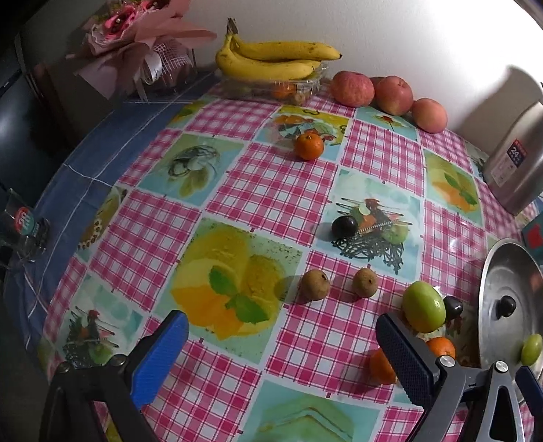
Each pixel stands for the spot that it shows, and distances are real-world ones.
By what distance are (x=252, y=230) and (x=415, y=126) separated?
0.37m

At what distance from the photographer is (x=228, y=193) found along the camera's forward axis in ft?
0.85

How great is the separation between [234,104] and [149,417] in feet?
1.49

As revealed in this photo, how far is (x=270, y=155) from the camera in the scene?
0.29m

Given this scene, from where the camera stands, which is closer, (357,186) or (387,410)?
(387,410)

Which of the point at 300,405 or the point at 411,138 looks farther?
the point at 411,138

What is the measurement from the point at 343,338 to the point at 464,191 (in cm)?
29.5

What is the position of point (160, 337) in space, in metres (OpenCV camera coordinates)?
(-0.048, 0.047, 0.078)

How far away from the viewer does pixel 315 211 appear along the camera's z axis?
0.24 m

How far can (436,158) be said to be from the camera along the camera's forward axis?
0.951 ft

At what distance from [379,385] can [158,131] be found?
46.8cm

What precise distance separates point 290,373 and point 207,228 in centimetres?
16.5

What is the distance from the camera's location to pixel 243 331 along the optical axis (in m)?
0.18

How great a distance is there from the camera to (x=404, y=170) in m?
0.27

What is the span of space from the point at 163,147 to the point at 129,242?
6.43 inches

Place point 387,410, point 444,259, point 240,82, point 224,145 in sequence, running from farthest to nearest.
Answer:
1. point 240,82
2. point 224,145
3. point 444,259
4. point 387,410

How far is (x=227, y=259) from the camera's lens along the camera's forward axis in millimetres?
216

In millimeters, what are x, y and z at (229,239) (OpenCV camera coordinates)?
(-43, 18, 227)

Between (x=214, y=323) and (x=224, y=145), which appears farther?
(x=224, y=145)

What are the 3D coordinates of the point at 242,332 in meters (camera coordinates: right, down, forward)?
(-0.026, 0.097, 0.179)

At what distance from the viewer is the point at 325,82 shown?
0.41 meters

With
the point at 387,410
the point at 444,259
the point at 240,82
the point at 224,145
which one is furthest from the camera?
the point at 240,82

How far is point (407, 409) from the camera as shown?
127 millimetres
